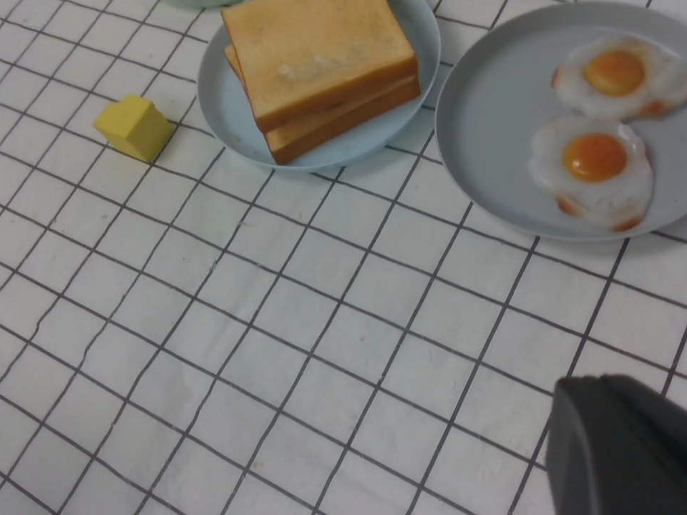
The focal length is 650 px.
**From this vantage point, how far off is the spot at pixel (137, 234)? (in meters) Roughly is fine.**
I'd estimate 0.48 m.

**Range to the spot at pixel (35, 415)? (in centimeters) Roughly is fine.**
Estimated at 44 cm.

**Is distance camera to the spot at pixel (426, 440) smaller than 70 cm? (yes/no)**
yes

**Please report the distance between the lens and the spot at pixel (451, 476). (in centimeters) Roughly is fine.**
36 cm, roughly.

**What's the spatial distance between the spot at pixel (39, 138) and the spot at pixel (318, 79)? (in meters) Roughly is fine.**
It's about 0.26 m.

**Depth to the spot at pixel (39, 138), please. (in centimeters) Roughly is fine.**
55 cm or so.

